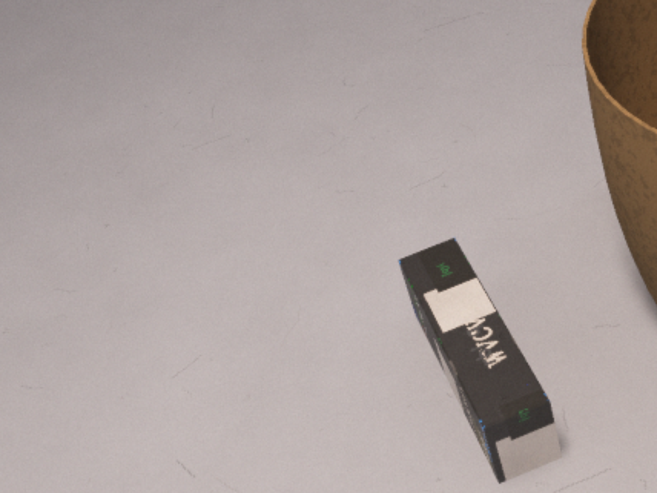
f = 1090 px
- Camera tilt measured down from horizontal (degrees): 39 degrees
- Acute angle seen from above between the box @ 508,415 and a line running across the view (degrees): 75 degrees
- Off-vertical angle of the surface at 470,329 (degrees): 90 degrees
